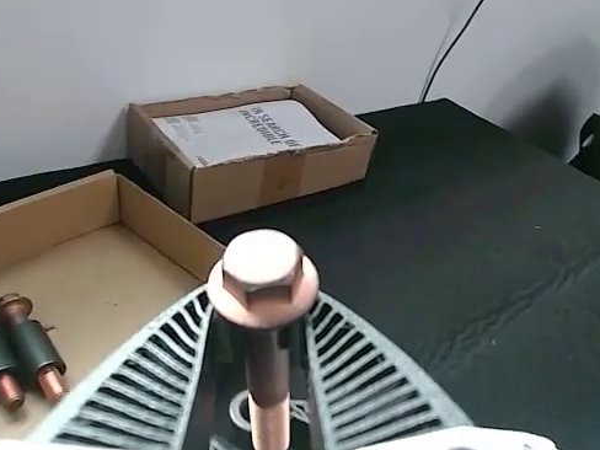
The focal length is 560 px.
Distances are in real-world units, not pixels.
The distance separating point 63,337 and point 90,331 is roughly 14 mm.
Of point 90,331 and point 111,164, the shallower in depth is point 90,331.
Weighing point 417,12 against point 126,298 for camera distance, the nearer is point 126,298.
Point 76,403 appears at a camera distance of 90 mm.
